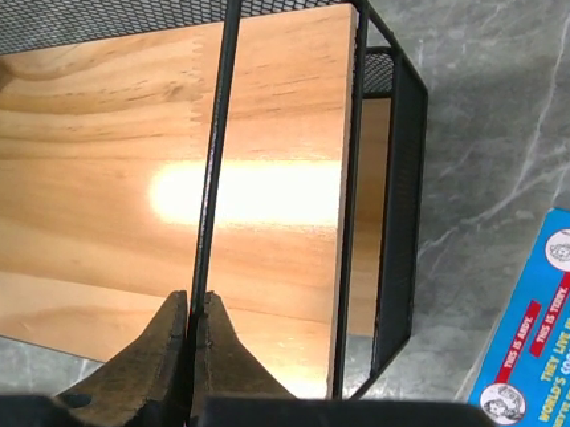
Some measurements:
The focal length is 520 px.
**how far do the fingers have to go forward to get to the blue book at (552, 377)
In cm, please.**
Around 4.2 centimeters

**Does aligning the hand with the blue book at (552, 377) involve moving right?**
Yes

